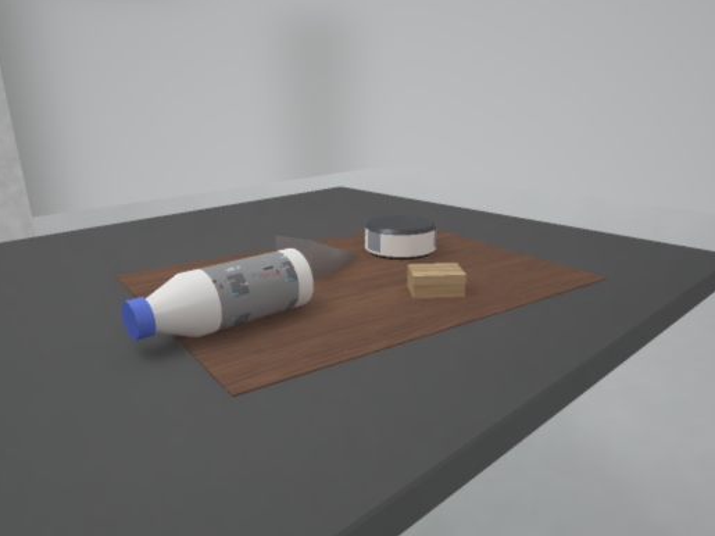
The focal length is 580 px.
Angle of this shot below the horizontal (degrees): 17
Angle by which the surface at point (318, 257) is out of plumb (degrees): 0
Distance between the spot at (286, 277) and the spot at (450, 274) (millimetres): 156
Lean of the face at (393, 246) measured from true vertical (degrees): 0
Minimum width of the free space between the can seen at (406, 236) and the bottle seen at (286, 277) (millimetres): 157
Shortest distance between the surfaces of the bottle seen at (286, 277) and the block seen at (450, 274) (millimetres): 96
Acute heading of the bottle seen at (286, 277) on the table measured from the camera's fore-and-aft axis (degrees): 48
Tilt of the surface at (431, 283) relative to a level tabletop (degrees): 90
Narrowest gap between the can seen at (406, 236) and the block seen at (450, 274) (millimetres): 83
